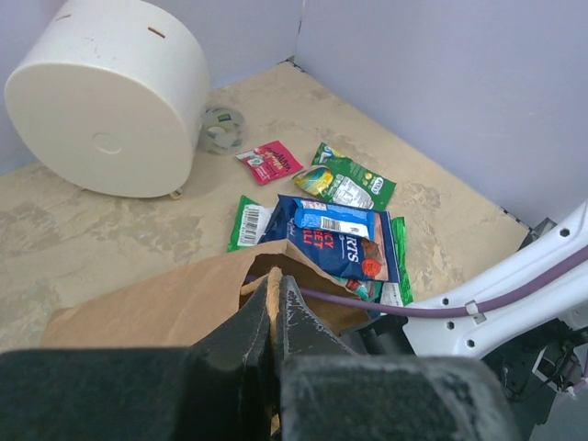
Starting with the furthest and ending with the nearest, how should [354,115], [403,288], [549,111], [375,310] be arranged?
1. [354,115]
2. [549,111]
3. [403,288]
4. [375,310]

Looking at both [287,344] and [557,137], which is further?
[557,137]

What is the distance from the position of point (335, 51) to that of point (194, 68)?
0.474 meters

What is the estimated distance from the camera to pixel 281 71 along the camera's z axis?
90.2cm

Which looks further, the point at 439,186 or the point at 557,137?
the point at 439,186

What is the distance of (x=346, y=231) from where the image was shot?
537 mm

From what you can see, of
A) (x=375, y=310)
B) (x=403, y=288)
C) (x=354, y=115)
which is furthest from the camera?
(x=354, y=115)

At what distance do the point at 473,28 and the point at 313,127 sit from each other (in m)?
0.351

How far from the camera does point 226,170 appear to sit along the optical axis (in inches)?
26.31

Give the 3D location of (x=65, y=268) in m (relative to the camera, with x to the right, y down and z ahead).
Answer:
(-0.332, 0.064, 0.503)

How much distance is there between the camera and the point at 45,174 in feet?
1.941

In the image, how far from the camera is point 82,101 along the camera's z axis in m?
0.427

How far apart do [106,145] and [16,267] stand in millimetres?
213

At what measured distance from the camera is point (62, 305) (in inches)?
18.63

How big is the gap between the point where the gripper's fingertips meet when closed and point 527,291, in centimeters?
18.8

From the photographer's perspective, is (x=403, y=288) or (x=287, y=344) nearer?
(x=287, y=344)

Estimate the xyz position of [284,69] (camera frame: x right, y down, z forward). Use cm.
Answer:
(-3.6, -39.4, 90.9)

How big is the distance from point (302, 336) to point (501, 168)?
791 mm

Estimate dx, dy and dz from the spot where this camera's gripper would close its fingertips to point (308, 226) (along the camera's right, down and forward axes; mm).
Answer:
(22, -21, 374)

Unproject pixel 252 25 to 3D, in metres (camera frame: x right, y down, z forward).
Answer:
(-0.103, -0.441, 0.789)

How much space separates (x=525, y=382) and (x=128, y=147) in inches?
25.74

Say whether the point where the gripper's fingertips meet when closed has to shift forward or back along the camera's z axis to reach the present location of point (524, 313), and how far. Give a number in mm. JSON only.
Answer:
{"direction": "forward", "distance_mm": 92}

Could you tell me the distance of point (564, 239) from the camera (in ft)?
0.766

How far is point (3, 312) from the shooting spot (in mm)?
455

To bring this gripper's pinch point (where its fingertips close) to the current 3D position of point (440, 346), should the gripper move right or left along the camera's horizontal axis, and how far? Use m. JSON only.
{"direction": "right", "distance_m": 0.116}

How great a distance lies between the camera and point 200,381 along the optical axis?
1.53 inches

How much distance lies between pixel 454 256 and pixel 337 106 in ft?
1.457
